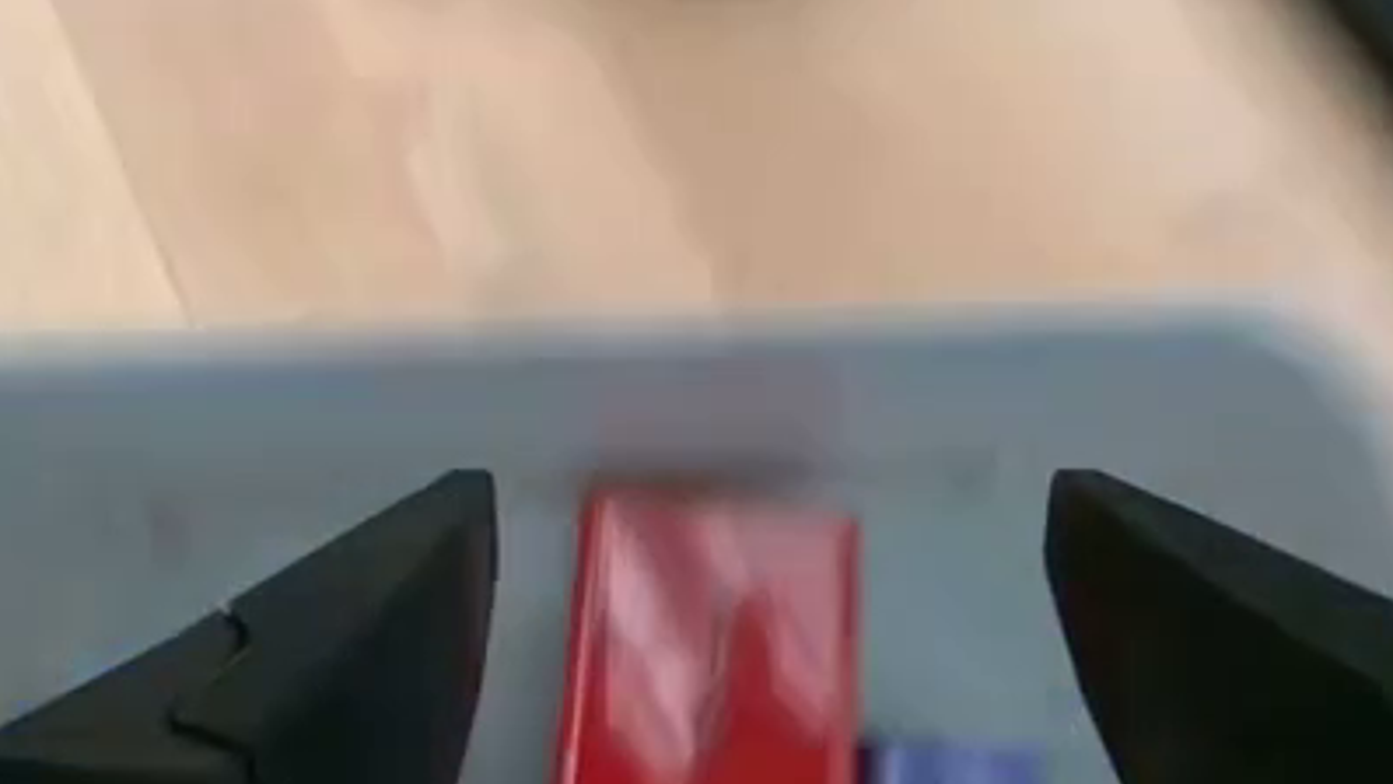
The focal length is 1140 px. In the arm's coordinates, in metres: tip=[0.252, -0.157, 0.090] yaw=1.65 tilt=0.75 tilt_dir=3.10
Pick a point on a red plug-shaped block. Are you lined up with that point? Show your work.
Red plug-shaped block: pixel (705, 757)
Where the gripper would land if lowered vertically: (691, 603)
Error right in the picture ~ 0.001 m
Error up in the picture ~ -0.020 m
Picture right, in the arm's axes = (cos(yaw), sin(yaw)) = (cos(1.65), sin(1.65)) = (-0.079, 0.997)
Picture up, in the arm's axes = (-sin(yaw), cos(yaw)) = (-0.997, -0.079)
Move = error right * picture right + error up * picture up = 0.001 * (-0.079, 0.997) + (-0.020) * (-0.997, -0.079) = (0.020, 0.003) m
New position = tip + move = (0.252, -0.157) + (0.020, 0.003) = (0.272, -0.154) m
Distance to move = sqrt(0.020**2 + 0.003**2) = 0.02022 m
Lined up (within 0.02 m)? 0.02022 >= 0.02, so no
